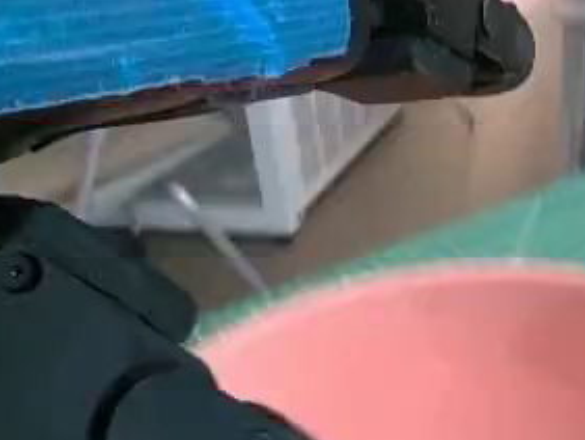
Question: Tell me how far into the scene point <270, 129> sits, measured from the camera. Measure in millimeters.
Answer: ~1481 mm

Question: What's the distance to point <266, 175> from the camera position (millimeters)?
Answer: ~1545 mm

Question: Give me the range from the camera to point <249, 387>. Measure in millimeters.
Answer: ~230 mm

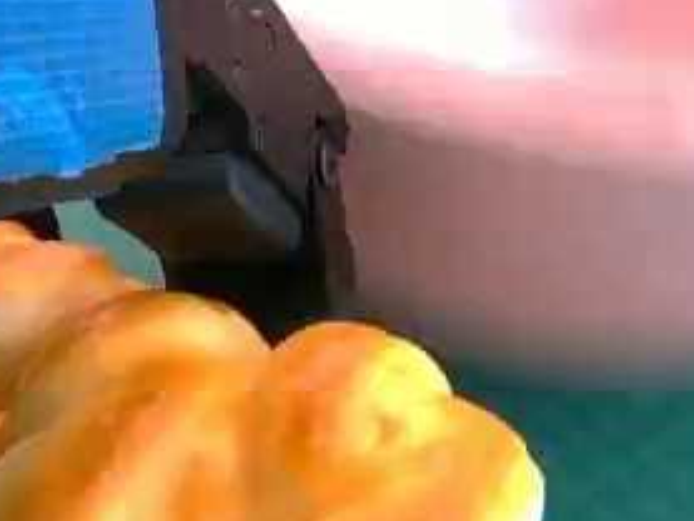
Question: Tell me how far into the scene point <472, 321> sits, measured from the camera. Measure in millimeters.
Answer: ~186 mm

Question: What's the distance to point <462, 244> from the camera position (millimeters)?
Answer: ~165 mm

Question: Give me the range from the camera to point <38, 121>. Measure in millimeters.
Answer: ~71 mm

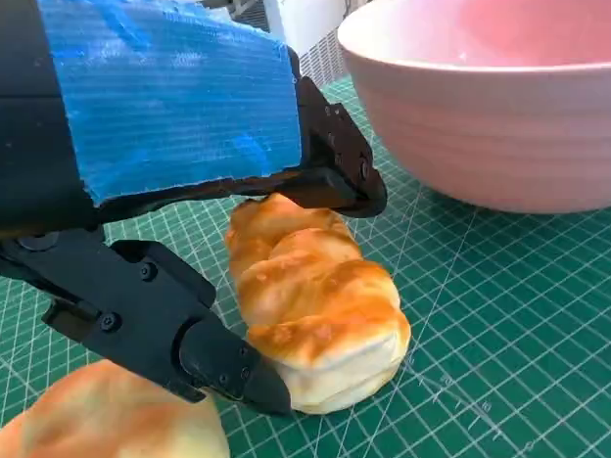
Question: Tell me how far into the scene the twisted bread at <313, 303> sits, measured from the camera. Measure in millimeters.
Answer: ~134 mm

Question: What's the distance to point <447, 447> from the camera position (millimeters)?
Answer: ~129 mm

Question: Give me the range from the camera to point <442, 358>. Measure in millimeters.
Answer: ~154 mm

